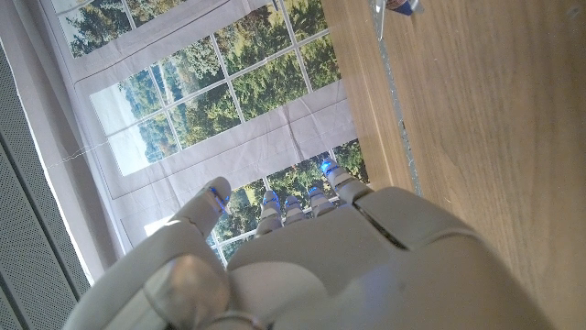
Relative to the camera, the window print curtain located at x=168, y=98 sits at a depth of 58 centimeters.
